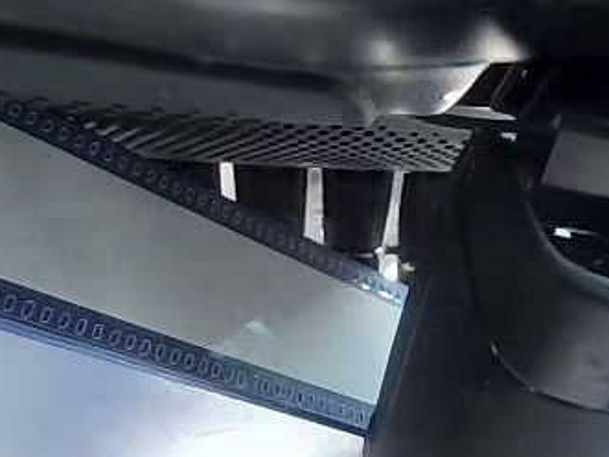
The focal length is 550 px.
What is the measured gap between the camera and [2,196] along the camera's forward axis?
3.35 inches

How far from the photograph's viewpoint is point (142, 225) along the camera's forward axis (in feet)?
0.306

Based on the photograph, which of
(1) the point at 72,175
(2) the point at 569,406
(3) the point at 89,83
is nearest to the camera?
(2) the point at 569,406

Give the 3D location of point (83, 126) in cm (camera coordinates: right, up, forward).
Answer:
(-3.3, 1.5, 9.3)

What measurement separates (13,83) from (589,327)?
0.197ft

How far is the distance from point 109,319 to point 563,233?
0.064 meters

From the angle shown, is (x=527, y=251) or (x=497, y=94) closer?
(x=527, y=251)

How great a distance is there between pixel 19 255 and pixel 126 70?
0.037 m

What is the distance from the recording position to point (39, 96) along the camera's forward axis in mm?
68

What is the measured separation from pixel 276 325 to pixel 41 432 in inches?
1.83

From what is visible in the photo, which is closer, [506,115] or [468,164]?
[468,164]

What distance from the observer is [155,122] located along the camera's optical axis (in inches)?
3.23

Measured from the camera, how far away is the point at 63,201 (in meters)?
0.088

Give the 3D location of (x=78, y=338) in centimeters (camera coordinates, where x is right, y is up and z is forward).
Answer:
(-3.3, -1.6, 8.2)

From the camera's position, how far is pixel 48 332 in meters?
0.081

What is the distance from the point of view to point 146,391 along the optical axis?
3.43 inches

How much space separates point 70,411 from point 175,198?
4.0 centimetres

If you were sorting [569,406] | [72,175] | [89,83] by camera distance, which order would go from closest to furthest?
[569,406] → [89,83] → [72,175]

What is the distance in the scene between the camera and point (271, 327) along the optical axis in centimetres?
9.5

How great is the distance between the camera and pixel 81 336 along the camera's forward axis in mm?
82

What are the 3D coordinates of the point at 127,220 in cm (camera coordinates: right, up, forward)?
(-2.7, 0.1, 9.2)

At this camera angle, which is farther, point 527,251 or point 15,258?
point 15,258
